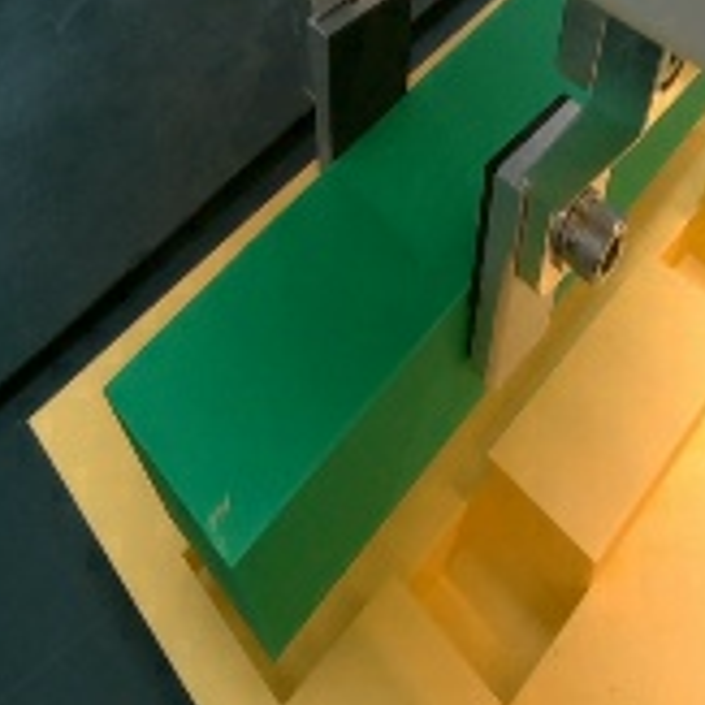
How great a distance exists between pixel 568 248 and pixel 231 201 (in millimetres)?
220

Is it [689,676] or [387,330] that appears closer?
[387,330]

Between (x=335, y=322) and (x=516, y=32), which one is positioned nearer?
(x=335, y=322)

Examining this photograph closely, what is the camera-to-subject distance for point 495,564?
0.590ft

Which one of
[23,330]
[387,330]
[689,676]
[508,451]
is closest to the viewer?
[387,330]

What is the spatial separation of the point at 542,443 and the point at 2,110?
22.3 cm

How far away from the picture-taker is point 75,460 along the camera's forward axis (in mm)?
184

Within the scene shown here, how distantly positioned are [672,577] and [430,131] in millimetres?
97

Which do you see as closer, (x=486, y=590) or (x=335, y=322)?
(x=335, y=322)

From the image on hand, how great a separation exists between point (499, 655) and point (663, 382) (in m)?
0.067

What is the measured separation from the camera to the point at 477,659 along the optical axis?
0.168 metres

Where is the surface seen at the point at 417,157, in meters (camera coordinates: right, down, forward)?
(0.014, -0.031, 0.144)

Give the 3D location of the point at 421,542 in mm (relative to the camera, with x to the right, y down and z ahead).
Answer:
(18, 36, 170)

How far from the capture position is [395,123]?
0.489 feet

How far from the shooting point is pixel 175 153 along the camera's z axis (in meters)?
0.293

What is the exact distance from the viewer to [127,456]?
18.2 cm

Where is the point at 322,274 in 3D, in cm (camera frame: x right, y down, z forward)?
(-0.6, -1.1, 13.0)

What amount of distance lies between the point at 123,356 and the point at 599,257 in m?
0.141

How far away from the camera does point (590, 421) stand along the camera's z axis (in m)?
0.168

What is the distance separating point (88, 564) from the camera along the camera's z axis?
23.0 centimetres

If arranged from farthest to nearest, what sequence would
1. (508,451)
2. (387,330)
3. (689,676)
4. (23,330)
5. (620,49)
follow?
1. (23,330)
2. (508,451)
3. (689,676)
4. (387,330)
5. (620,49)

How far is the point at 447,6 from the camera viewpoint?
1.155ft

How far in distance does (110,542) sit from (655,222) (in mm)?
174
